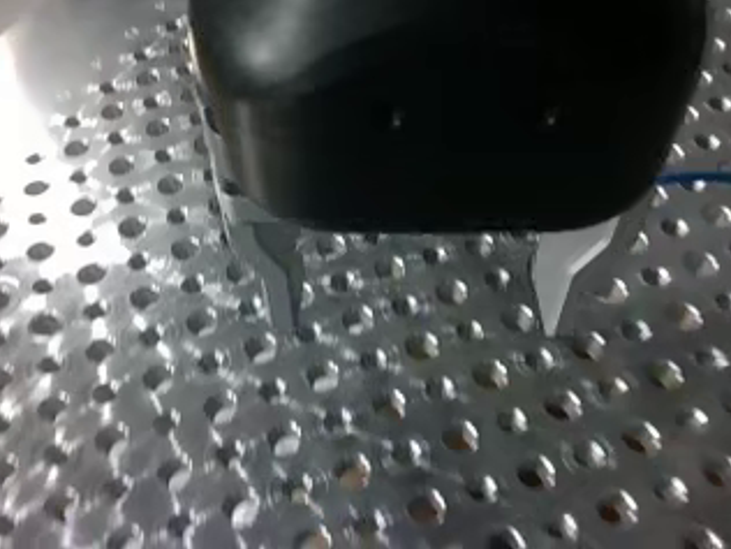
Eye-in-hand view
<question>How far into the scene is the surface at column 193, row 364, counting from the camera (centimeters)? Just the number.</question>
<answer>19.3</answer>
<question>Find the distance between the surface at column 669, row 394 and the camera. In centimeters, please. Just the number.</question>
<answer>18.0</answer>
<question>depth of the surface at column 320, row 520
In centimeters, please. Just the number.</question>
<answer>16.7</answer>
